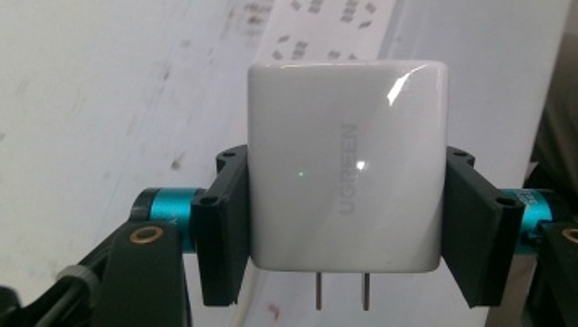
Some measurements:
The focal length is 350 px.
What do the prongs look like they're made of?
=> They look like metal.
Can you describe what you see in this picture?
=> A black gripper with teal parts is holding a white UGREEN charger with two prongs pointing down, above a pale surface with dark marks and a white object with slots.
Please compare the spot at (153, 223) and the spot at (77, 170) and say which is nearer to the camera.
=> That would be the spot at (153, 223).
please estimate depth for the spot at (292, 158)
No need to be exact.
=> Its depth is about 9 cm.
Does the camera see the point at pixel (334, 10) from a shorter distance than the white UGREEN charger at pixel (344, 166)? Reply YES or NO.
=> NO
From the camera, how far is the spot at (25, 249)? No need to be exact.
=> 28 cm, roughly.
